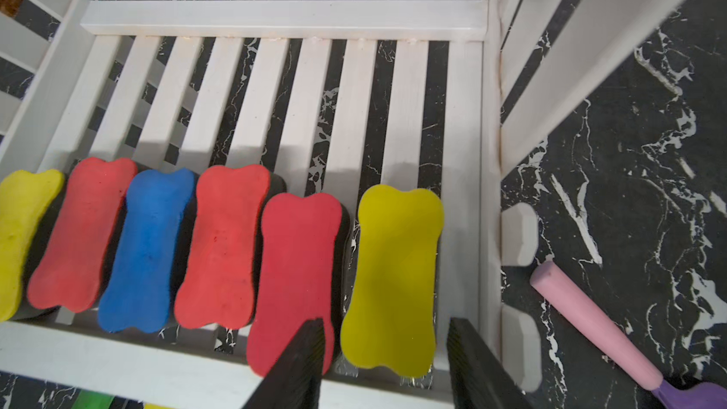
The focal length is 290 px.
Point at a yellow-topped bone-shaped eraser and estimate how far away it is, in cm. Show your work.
Position in the image: (389, 320)
Edges: (356, 274), (434, 285)
Apparent size = √((434 − 356)² + (285 − 274)²) = 79 px
True size ≈ 3.4 cm
Depth = focal length × true size / apparent size = 290 × 3.4 / 79 = 12.5 cm
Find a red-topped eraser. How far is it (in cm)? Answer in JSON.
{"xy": [216, 293], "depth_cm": 13.1}
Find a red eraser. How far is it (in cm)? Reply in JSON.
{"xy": [67, 278], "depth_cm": 13.8}
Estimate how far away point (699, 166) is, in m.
0.265
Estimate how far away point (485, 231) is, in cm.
13.6
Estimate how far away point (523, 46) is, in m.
0.126
